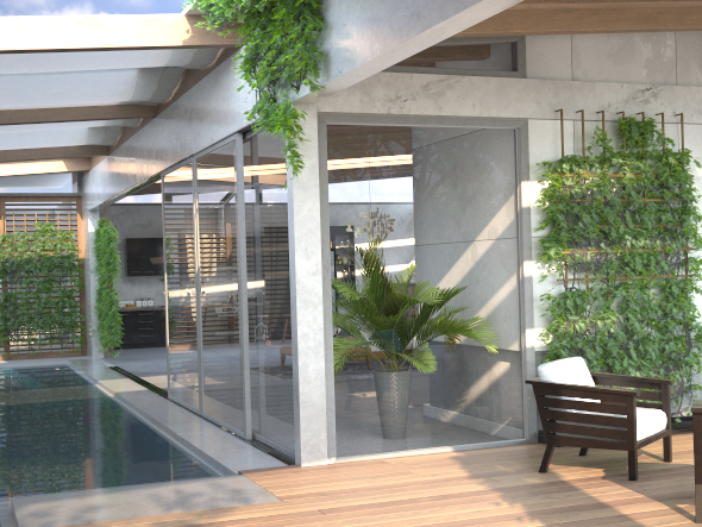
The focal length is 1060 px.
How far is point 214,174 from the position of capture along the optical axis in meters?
10.2

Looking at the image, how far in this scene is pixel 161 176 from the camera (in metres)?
12.8

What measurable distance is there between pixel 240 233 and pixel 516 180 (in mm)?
2486

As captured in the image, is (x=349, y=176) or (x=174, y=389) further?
(x=174, y=389)

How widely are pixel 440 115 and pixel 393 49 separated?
7.62ft

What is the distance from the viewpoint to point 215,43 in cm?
900

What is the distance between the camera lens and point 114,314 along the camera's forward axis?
60.3 feet

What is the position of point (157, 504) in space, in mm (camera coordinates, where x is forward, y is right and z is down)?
(6741, -1231, 1539)

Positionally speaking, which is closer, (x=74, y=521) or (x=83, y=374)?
(x=74, y=521)

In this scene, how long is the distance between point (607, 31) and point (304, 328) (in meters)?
3.37

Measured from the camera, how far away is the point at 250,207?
30.7 feet

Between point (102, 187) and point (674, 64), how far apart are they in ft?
36.0

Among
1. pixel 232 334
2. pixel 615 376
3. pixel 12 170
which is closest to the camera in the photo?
pixel 615 376

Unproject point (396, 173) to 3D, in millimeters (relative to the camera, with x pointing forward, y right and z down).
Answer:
(8220, 358, -704)

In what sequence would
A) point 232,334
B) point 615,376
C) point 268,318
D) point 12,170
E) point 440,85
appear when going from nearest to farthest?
point 615,376 < point 440,85 < point 268,318 < point 232,334 < point 12,170

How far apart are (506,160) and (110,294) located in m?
11.3

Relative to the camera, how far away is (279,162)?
8.51m

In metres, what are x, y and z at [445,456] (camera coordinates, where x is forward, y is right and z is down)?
(8.09, 0.73, 1.48)

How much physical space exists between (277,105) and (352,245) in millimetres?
1198

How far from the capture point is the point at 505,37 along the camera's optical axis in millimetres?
8537

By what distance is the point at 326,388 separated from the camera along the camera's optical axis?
795 cm

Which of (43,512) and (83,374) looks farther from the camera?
(83,374)

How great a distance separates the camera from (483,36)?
8027 mm
